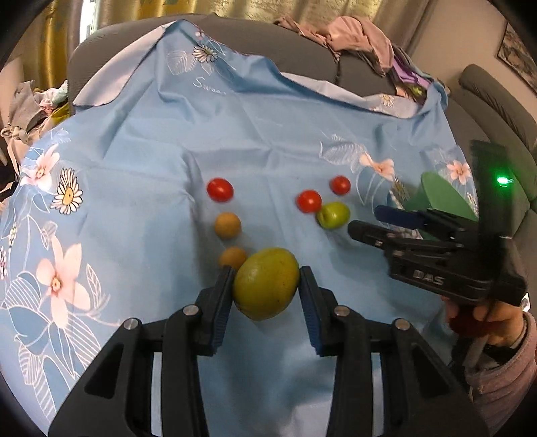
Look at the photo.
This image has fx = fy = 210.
### Sorting the red tomato located at x=218, y=188 and the green fruit located at x=334, y=214 by pixel x in ascending order, which comes first, the red tomato located at x=218, y=188 or the green fruit located at x=334, y=214?
A. the green fruit
B. the red tomato
B

### In this frame rotated by 180 degrees, is the red tomato located at x=218, y=188 to the left or right of the green fruit located at x=334, y=214?
A. left
B. right
B

### With a depth crop keeping only points closer than some threshold, which of the green fruit located at x=334, y=214 or the yellow-green fruit located at x=265, y=284 could be kept while the other is removed?
A. the yellow-green fruit
B. the green fruit
A

### Suppose the wrist-camera picture is spun 180 degrees. Of the red tomato located at x=218, y=188 or the yellow-green fruit located at x=265, y=284, which ends up closer to the image's top?
A. the red tomato
B. the yellow-green fruit
B

